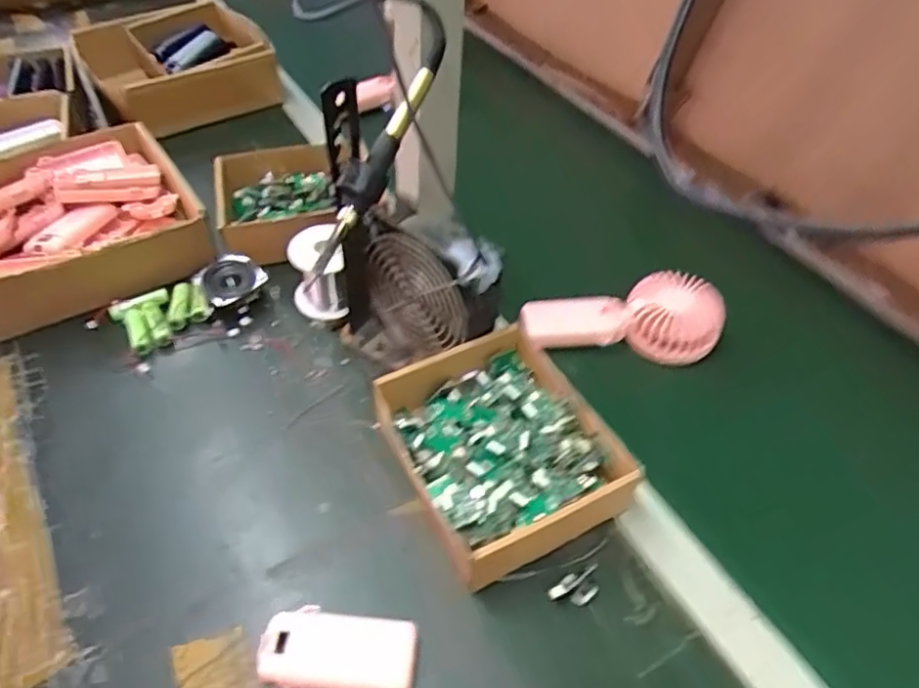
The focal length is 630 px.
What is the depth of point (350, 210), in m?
0.450
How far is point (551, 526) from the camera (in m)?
0.457
